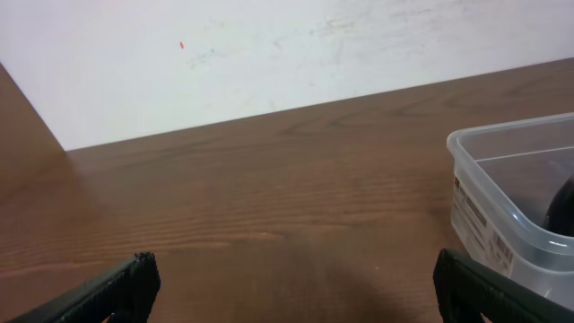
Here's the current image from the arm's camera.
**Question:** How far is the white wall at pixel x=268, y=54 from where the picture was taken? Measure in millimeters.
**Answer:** 557 millimeters

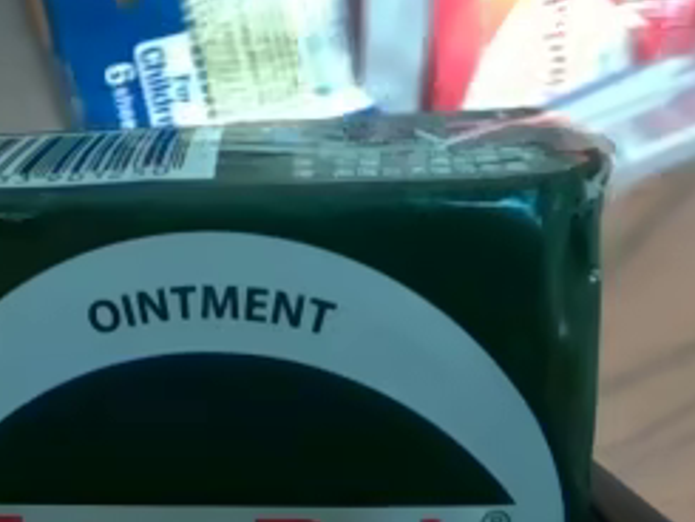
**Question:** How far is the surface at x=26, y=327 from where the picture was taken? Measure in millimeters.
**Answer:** 70 millimeters

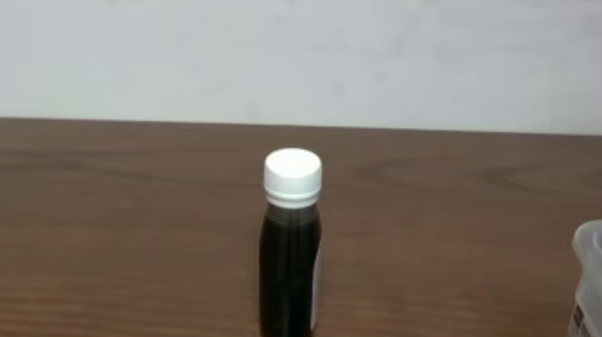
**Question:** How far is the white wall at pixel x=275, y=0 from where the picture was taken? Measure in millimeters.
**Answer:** 569 millimeters

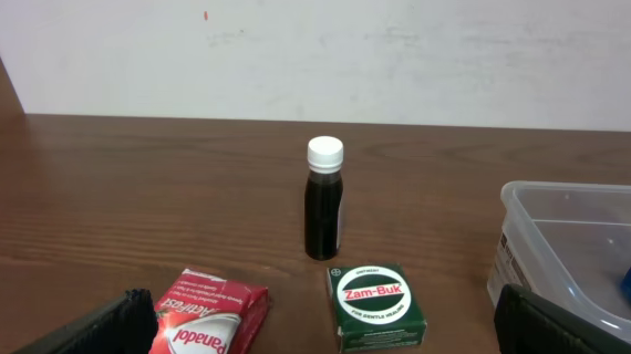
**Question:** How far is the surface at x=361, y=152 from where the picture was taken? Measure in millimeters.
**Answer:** 532 millimeters

